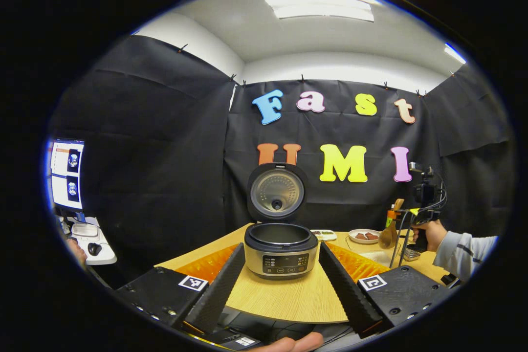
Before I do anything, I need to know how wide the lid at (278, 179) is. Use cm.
18.9 cm or so.

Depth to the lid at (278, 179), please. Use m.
I'd say 0.521 m.

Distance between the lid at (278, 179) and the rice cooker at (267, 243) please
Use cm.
roughly 24.2 cm

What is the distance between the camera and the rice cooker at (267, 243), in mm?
The camera is 376 mm from the rice cooker at (267, 243).

